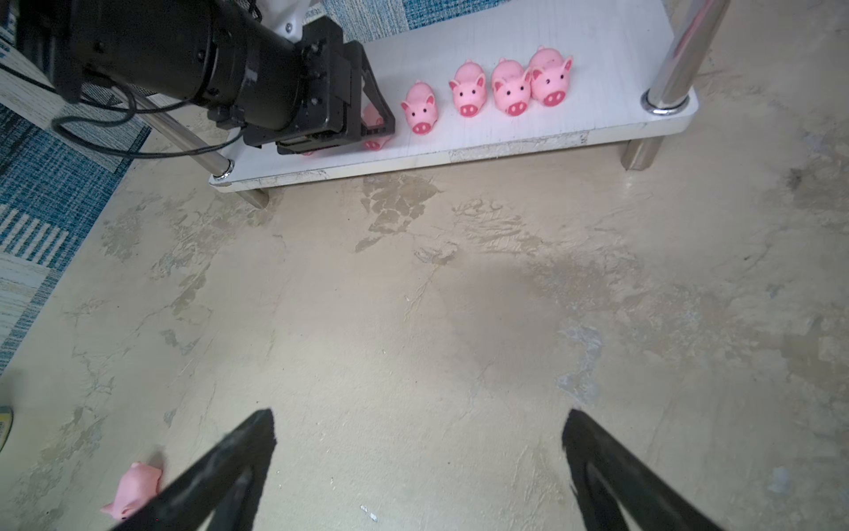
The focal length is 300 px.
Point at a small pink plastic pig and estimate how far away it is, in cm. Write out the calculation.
Location: (549, 69)
Edges: (530, 72), (569, 81)
Size in the image = √((569 - 530)² + (81 - 72)²) = 40 px
Real size ≈ 3.2 cm
Distance = focal length · real size / size in the image = 300 · 3.2 / 40 = 24.0 cm
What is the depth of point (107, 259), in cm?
48.9
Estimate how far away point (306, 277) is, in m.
0.352
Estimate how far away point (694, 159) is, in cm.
27.4
